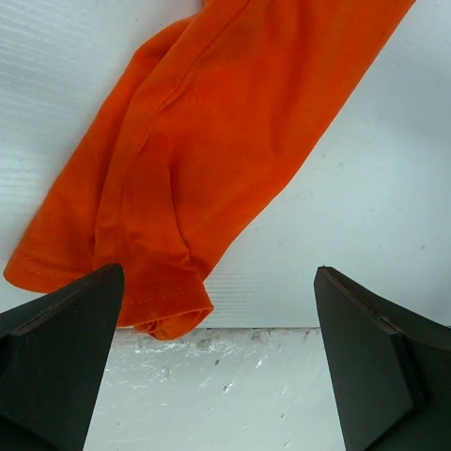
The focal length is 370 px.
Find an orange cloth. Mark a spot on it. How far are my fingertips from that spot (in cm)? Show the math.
Where the fingertips would meet: at (217, 273), depth ≈ 14.9 cm
Orange cloth: at (217, 110), depth ≈ 18.9 cm
Ahead = object depth − fingertip depth = 18.9 − 14.9 = 4.0 cm
Right of the fingertips ≈ -0.2 cm
Down from the fingertips ≈ -7.9 cm
Distance = √(ahead² + right² + down²) = √(4.0² + (-0.2)² + (-7.9)²) = 8.9 cm
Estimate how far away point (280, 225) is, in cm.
25.4
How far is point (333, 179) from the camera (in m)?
0.252
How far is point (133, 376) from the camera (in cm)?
27.1
